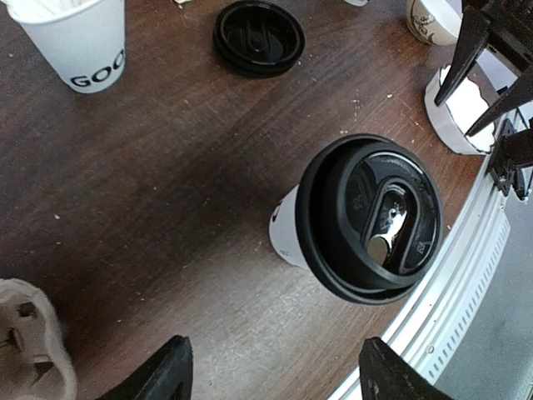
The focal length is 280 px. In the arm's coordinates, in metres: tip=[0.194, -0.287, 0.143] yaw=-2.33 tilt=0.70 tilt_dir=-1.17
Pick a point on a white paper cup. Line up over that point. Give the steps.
White paper cup: pixel (82, 41)
Spot straight below the gripper: (225, 305)
Gap right in the image: about -0.124 m
Gap up in the image: about 0.172 m
Image right, in the arm's axes = (cos(yaw), sin(yaw)) = (cos(-2.33), sin(-2.33)) = (-0.688, -0.725)
Image up, in the arm's axes = (-sin(yaw), cos(yaw)) = (0.725, -0.688)
Move = gap right * image right + gap up * image up = -0.124 * (-0.688, -0.725) + 0.172 * (0.725, -0.688) = (0.210, -0.028) m
New position = tip + move = (0.194, -0.287) + (0.210, -0.028) = (0.404, -0.315) m
Distance to move = sqrt(0.210^2 + (-0.028)^2) = 0.212 m
Lined up before the move (within 0.02 m)? 0.212 >= 0.02, so no
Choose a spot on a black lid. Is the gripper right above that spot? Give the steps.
Black lid: pixel (363, 177)
Spot straight below the gripper: (225, 305)
Gap right in the image: about 0.041 m
Gap up in the image: about 0.072 m
Image right, in the arm's axes = (cos(yaw), sin(yaw)) = (cos(-2.33), sin(-2.33)) = (-0.688, -0.725)
Image up, in the arm's axes = (-sin(yaw), cos(yaw)) = (0.725, -0.688)
Move = gap right * image right + gap up * image up = 0.041 * (-0.688, -0.725) + 0.072 * (0.725, -0.688) = (0.024, -0.079) m
New position = tip + move = (0.194, -0.287) + (0.024, -0.079) = (0.218, -0.366) m
Distance to move = sqrt(0.024^2 + (-0.079)^2) = 0.083 m
Lined up (within 0.02 m)? 0.083 >= 0.02, so no
